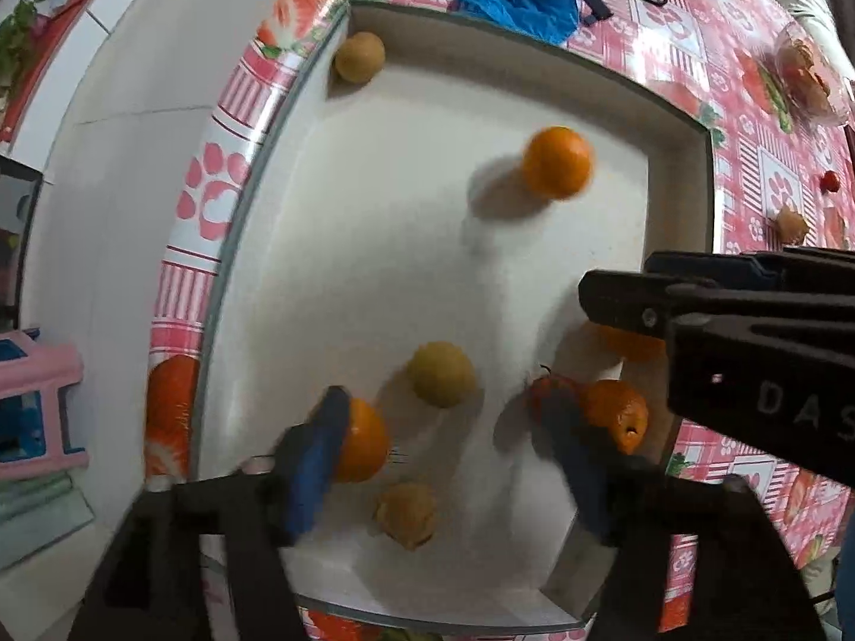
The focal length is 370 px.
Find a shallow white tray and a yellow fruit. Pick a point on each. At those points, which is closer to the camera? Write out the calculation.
Shallow white tray: pixel (681, 180), depth ≈ 17.2 cm
Yellow fruit: pixel (443, 373), depth ≈ 13.7 cm
Compare the depths: 13.7 < 17.2
Closer to the camera: yellow fruit
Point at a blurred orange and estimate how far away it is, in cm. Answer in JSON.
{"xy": [557, 161], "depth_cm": 13.7}
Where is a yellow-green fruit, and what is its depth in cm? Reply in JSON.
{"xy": [359, 55], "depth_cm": 14.3}
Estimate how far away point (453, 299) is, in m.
0.162
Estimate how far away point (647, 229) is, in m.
0.175
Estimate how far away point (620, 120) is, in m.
0.173
